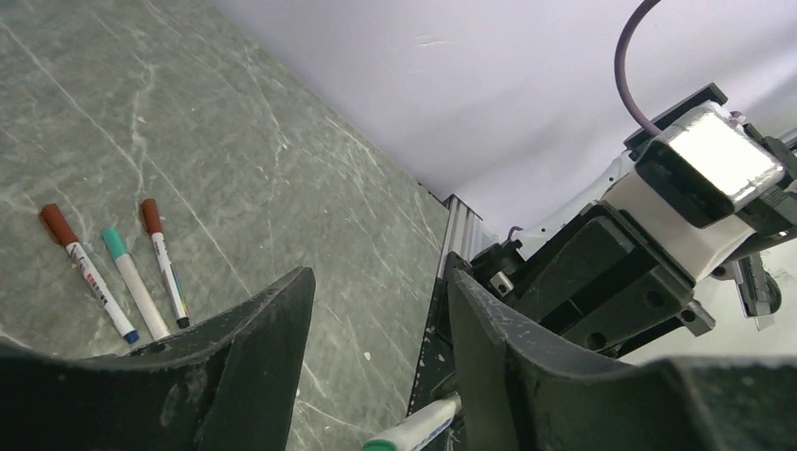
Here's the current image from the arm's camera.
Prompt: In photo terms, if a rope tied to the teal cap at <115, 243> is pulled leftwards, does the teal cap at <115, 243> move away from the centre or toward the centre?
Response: away from the centre

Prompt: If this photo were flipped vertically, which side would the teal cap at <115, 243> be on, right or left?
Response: left

